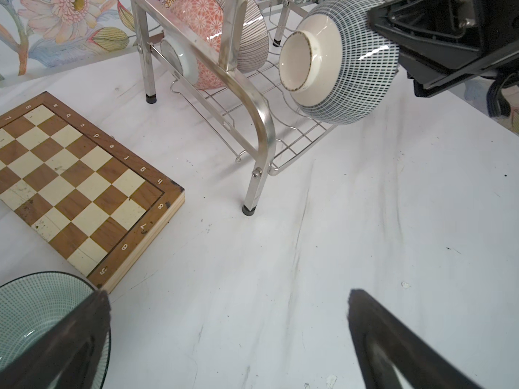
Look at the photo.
Where does the dash-patterned bowl near <337, 65> lie vertically with respect to the gripper's line of approach, according to the wrist camera?
6.5cm up.
Tell me the gap between the fingertips and the green bowl near <7, 328>.
21.1cm.
For alignment with the dash-patterned bowl near <337, 65>, what lateral step should the arm take?
9.2cm to the right.
How much farther forward along the gripper's pointing direction is the dash-patterned bowl near <337, 65> than the fingertips?
15.5cm.
